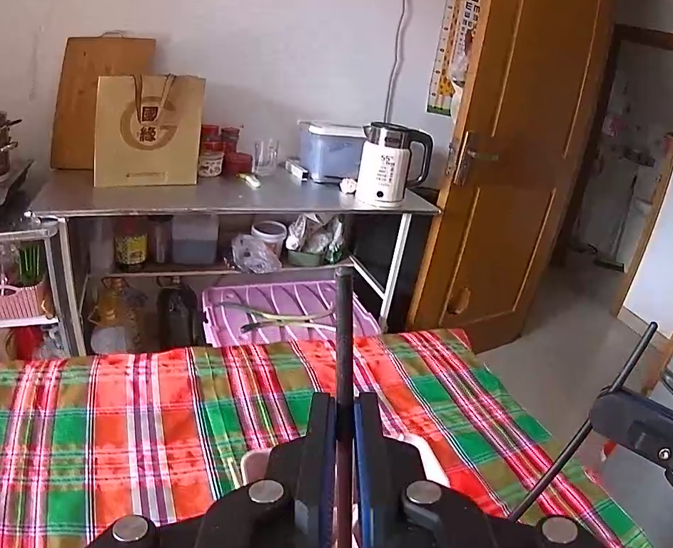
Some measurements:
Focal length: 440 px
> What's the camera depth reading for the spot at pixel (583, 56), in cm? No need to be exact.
142 cm.
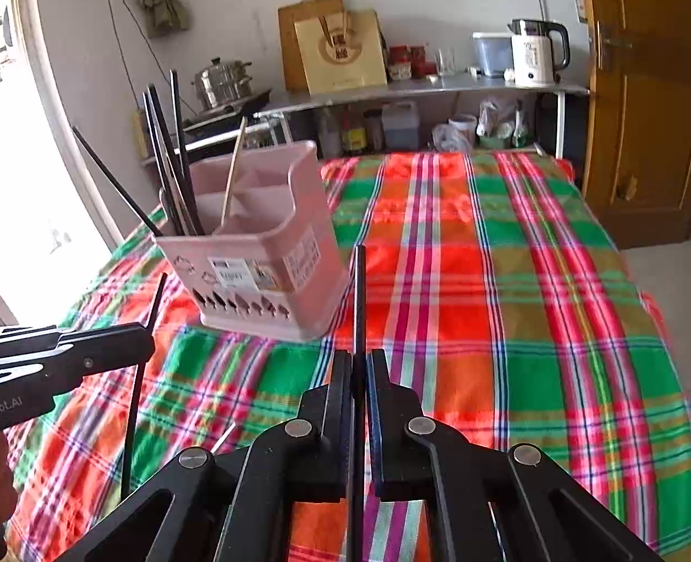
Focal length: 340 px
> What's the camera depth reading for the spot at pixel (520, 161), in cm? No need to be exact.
47 cm.
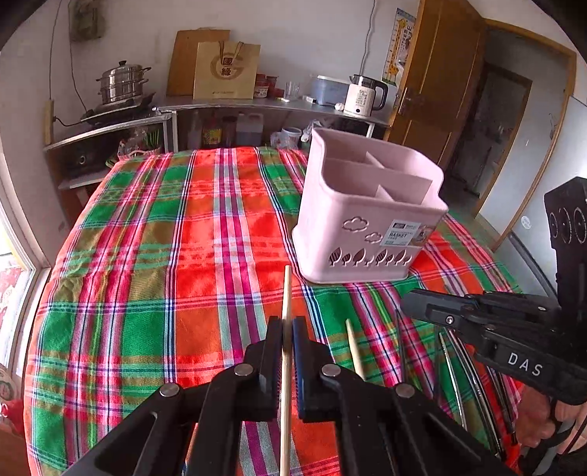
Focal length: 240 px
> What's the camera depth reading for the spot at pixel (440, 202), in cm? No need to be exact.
24 cm.
